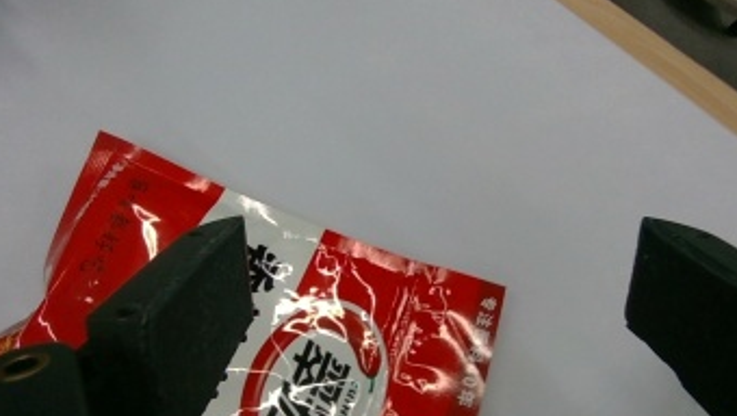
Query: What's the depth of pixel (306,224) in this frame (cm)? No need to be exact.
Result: 26 centimetres
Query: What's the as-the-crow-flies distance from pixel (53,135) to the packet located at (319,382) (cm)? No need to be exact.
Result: 20 centimetres
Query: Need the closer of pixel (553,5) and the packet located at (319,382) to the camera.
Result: the packet located at (319,382)
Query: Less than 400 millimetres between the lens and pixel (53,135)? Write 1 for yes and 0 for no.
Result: 1
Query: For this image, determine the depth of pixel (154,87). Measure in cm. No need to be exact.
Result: 29 centimetres
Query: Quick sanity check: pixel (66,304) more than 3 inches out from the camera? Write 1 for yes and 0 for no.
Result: 1
